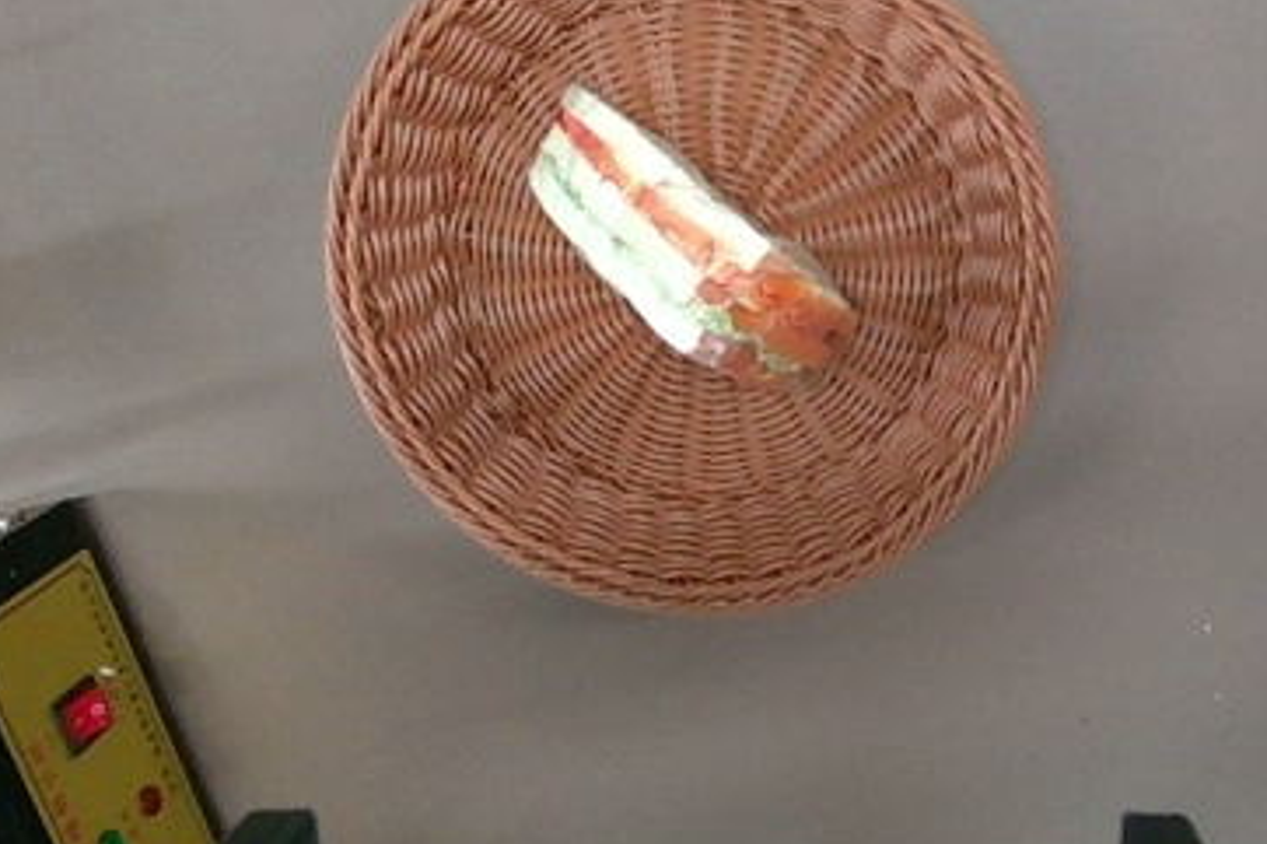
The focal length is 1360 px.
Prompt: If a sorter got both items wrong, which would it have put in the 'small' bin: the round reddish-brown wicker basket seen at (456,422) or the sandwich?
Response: The round reddish-brown wicker basket.

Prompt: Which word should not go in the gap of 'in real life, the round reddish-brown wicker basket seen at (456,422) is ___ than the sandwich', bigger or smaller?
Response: Smaller.

